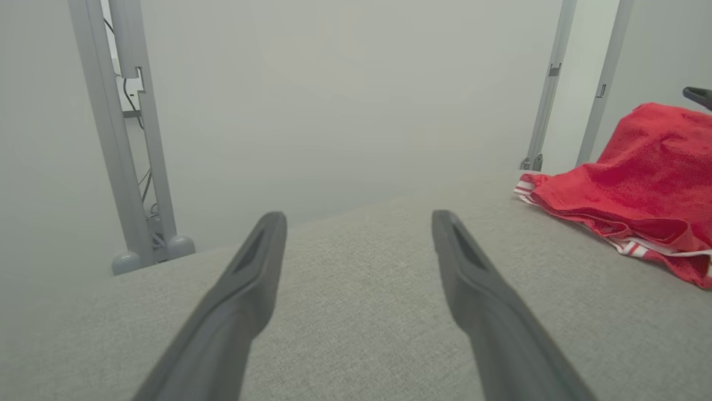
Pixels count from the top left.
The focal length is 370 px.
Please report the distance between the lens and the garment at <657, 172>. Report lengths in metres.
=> 0.356 m.
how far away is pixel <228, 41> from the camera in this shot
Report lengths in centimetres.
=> 53.3 cm.
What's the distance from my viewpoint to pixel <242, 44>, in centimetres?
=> 54.5 cm.
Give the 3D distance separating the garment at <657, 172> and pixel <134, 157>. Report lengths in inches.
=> 25.2 in.
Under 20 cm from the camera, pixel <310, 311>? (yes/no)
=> No.
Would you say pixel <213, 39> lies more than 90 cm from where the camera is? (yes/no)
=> No.
